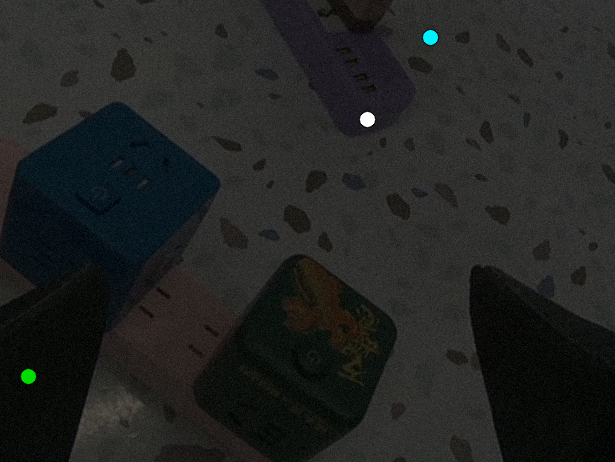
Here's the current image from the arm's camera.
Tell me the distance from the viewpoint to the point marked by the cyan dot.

0.479m.

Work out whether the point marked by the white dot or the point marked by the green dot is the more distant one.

The point marked by the white dot.

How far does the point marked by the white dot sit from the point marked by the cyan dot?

0.136m.

